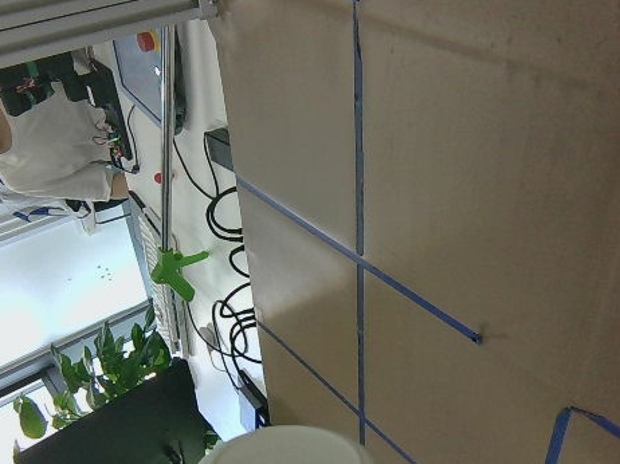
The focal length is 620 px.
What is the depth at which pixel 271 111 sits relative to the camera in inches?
25.93

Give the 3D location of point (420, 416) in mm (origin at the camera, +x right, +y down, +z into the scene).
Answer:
(118, 197, 653)

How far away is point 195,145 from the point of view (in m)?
1.022

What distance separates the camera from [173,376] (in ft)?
3.574

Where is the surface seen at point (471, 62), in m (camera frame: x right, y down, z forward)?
(0.109, -0.114, 0.426)

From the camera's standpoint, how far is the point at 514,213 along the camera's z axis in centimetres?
44.4

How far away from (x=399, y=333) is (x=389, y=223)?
0.126 metres

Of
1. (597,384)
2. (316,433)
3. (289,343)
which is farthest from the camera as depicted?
(289,343)

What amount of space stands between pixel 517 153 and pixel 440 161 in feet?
0.236

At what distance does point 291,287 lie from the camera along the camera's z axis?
78.4 centimetres

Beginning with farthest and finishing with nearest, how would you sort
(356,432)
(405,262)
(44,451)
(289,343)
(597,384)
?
1. (44,451)
2. (289,343)
3. (356,432)
4. (405,262)
5. (597,384)

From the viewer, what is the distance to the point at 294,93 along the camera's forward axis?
0.610 meters

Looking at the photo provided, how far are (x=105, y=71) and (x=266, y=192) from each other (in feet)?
2.174

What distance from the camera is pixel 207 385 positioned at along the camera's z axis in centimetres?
152.3

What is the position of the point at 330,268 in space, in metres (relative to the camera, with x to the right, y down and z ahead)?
(0.023, 0.041, 0.685)

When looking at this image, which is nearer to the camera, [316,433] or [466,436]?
[316,433]

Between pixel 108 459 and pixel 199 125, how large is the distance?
1.986 ft

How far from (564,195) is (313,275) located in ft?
1.203

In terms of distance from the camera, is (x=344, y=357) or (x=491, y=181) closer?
(x=491, y=181)

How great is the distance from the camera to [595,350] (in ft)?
1.417

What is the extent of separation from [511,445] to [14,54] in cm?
55.9

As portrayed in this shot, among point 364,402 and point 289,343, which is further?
point 289,343

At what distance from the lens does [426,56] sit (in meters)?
0.457
